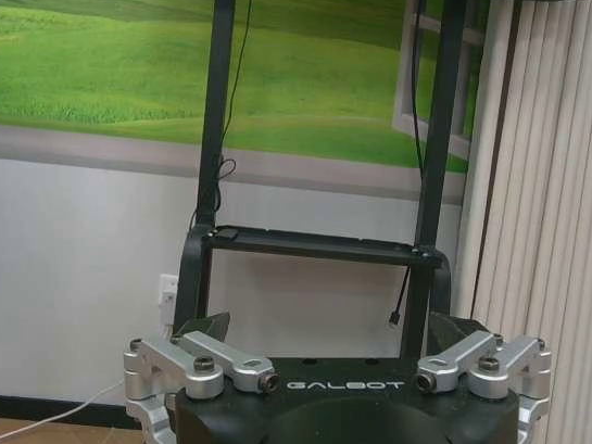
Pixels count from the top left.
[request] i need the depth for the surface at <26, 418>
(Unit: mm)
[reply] The camera is separated from the surface at <26, 418> by 1141 millimeters.
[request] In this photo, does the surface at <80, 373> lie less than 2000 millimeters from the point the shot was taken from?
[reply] yes
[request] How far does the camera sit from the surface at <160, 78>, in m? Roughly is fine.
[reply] Looking through the camera, the surface at <160, 78> is about 1.07 meters away.
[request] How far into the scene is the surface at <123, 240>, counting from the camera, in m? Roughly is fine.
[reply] The surface at <123, 240> sits 1.11 meters from the camera.
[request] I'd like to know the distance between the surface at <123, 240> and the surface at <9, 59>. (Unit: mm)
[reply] Measured point to point, the surface at <123, 240> and the surface at <9, 59> are 523 millimeters apart.
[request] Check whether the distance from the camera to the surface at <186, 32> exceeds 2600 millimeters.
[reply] no
